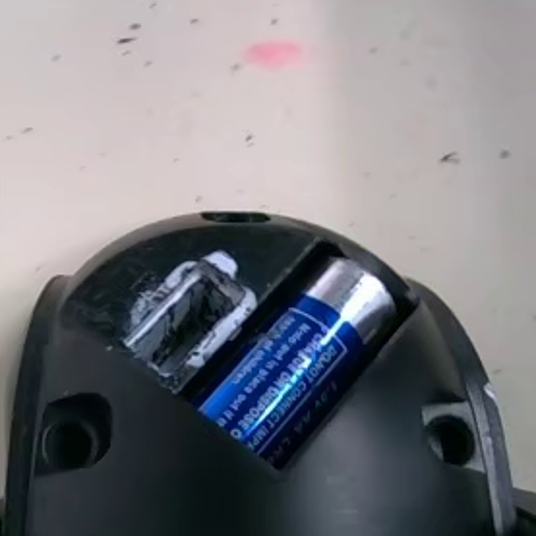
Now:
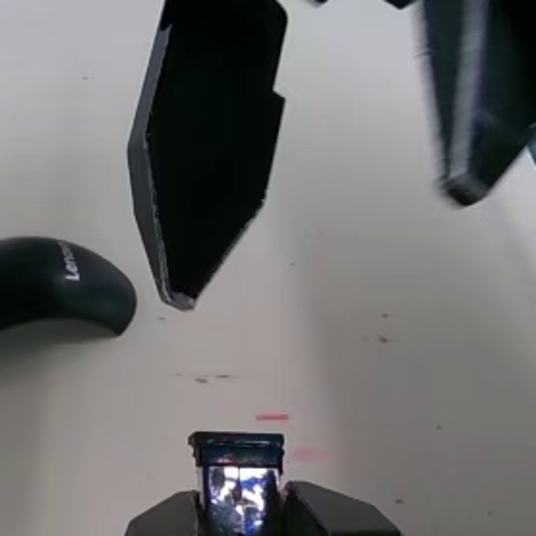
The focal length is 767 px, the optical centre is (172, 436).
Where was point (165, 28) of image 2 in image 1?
out of view
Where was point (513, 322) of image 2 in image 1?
out of view
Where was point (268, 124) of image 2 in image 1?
out of view
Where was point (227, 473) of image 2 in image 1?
moved
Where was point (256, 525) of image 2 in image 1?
moved
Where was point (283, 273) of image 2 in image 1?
out of view
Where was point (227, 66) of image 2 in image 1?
out of view
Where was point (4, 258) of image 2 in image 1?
out of view
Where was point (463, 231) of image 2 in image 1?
out of view
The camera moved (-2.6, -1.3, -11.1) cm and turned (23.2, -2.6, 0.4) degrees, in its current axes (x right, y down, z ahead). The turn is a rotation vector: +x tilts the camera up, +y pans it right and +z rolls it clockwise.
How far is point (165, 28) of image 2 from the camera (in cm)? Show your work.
Match in image 1: out of view, so can't triangulate
Estimated depth ≈ 14.8 cm
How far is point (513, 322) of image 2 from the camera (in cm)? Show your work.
Match in image 1: out of view, so can't triangulate
Estimated depth ≈ 29.4 cm
